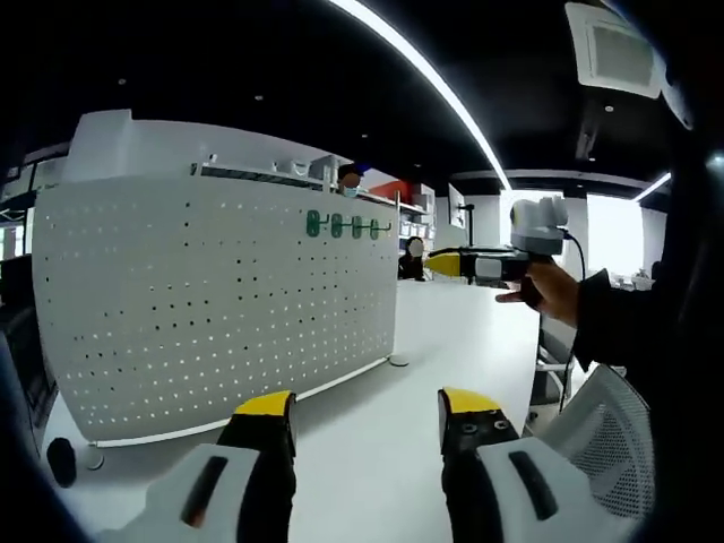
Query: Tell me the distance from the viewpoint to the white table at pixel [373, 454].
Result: The distance from the camera to the white table at pixel [373, 454] is 27.1 cm.
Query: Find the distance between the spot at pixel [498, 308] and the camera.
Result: The depth of the spot at pixel [498, 308] is 111.3 cm.
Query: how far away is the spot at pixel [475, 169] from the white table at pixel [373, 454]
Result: distance from the white table at pixel [373, 454] to the spot at pixel [475, 169] is roughly 532.3 cm
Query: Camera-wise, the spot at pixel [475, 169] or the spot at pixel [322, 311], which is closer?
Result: In the depth comparison of the spot at pixel [475, 169] and the spot at pixel [322, 311], the closer one is the spot at pixel [322, 311].
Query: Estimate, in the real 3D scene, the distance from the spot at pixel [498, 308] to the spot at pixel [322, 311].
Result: The spot at pixel [498, 308] and the spot at pixel [322, 311] sit about 104.2 cm from each other.
